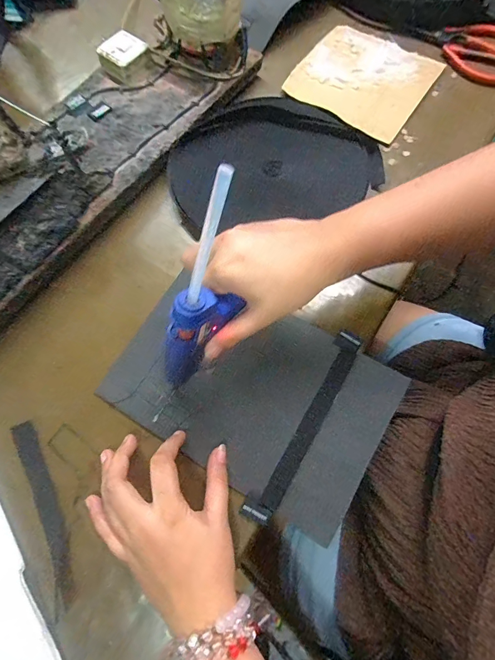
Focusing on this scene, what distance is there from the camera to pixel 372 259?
251 millimetres

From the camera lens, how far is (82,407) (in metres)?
0.33

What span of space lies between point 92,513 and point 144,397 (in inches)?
3.97

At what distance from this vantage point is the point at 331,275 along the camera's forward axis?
0.25 metres

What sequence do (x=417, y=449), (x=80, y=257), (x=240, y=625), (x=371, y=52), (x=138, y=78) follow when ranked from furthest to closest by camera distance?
(x=371, y=52), (x=138, y=78), (x=80, y=257), (x=417, y=449), (x=240, y=625)

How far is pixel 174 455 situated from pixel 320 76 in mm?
491

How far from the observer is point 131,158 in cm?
38.6

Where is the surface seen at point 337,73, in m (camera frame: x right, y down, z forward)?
(0.118, -0.338, 0.462)

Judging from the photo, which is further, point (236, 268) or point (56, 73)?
point (56, 73)

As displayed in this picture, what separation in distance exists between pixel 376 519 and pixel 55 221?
41.4 cm

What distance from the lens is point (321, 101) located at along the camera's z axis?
0.44 m

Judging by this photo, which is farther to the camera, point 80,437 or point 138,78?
point 138,78

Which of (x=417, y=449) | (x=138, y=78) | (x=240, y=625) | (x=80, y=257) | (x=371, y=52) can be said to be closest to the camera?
(x=240, y=625)

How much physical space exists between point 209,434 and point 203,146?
311 mm

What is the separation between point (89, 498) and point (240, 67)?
0.50m

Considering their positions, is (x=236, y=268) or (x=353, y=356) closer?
(x=236, y=268)

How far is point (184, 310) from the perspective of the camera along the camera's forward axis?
0.734 ft

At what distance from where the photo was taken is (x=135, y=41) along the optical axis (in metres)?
0.42

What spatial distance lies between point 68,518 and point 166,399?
4.89 inches

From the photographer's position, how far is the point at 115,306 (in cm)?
36.3

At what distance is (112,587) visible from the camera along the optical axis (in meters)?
0.28

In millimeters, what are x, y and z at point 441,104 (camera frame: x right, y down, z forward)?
(247, -288, 447)

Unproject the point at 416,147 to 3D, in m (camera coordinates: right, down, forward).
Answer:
(0.206, -0.222, 0.427)
